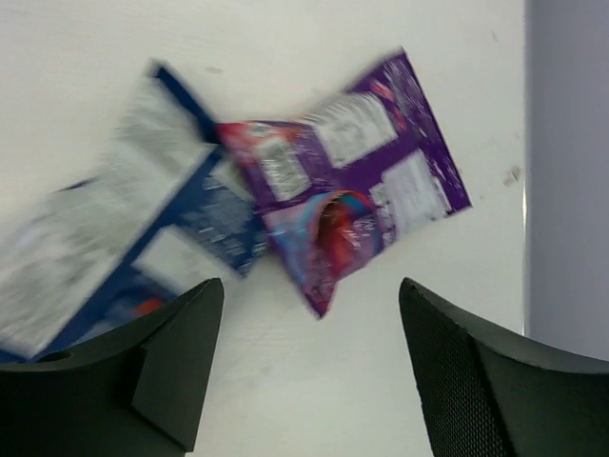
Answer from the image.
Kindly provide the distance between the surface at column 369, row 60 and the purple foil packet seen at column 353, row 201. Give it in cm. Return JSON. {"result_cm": 13.2}
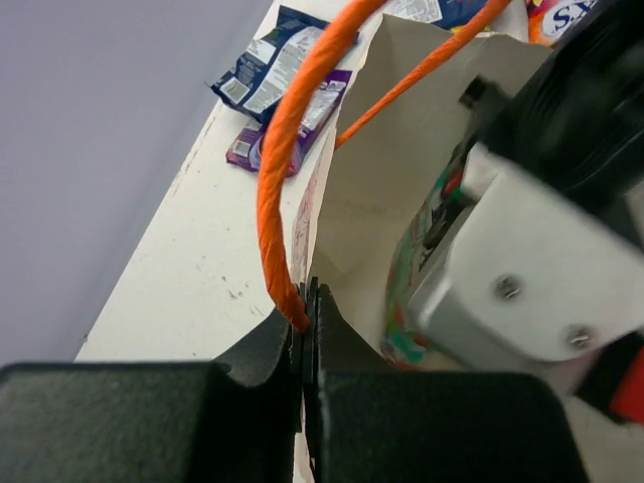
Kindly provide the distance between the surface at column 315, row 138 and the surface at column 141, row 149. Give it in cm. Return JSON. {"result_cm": 30.5}
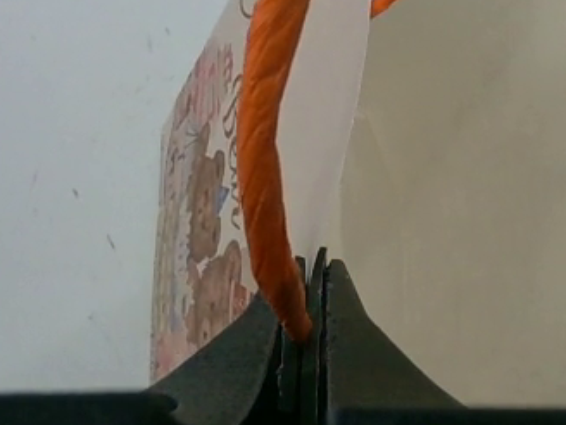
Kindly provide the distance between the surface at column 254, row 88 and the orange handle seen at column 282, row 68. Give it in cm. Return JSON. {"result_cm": 0.3}
